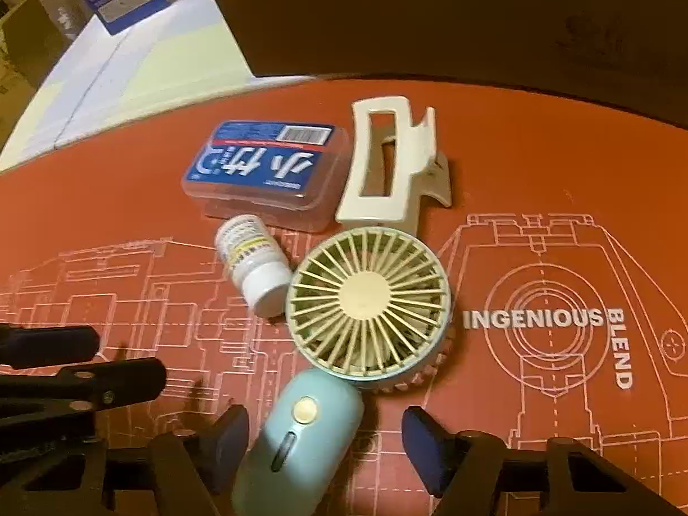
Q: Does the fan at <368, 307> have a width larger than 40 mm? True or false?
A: true
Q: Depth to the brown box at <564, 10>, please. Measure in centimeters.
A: 15.5 cm
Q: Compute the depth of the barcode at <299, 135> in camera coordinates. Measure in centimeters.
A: 20.7 cm
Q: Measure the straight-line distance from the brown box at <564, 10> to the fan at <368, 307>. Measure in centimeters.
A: 19.9 cm
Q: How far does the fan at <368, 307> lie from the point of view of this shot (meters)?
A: 0.156 m
